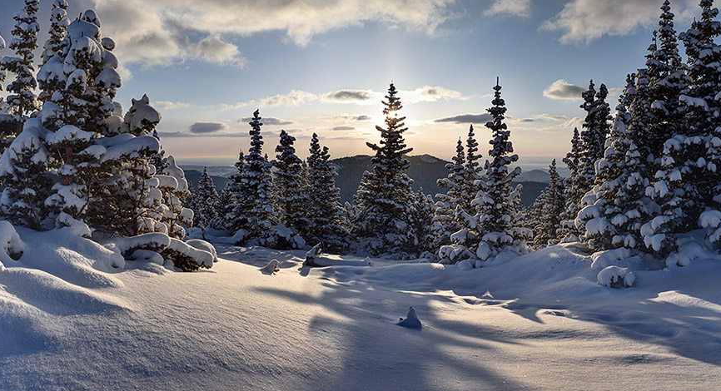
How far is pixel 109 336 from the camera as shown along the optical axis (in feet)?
15.6

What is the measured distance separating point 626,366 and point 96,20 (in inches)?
582

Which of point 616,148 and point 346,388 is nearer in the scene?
point 346,388

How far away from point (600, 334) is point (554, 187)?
37710 mm

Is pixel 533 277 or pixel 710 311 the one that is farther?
pixel 533 277

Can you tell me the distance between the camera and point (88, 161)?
32.8 feet

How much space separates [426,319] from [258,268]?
25.9 feet

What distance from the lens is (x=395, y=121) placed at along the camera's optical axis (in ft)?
115

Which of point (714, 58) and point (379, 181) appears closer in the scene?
point (714, 58)

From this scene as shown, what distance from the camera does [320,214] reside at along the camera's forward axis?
3283 centimetres

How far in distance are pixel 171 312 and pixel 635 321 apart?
9.54 metres

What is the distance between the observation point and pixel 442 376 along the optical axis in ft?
16.1

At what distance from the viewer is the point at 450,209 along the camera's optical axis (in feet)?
95.7

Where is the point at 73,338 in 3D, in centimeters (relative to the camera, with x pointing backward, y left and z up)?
(-462, 322, -162)

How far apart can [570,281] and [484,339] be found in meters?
7.79

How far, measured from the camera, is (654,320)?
8.11 meters

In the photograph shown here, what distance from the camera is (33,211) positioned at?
9.92 metres

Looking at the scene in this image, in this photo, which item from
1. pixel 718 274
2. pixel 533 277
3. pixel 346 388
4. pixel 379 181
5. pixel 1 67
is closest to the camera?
pixel 346 388

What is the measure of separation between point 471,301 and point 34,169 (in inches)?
497

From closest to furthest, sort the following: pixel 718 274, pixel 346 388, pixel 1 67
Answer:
pixel 346 388 < pixel 718 274 < pixel 1 67

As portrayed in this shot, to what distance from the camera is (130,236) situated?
10.1 meters

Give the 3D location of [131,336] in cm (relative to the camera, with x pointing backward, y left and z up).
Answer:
(-482, 272, -170)

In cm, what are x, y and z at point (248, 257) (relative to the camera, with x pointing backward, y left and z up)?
(-2097, 585, -333)
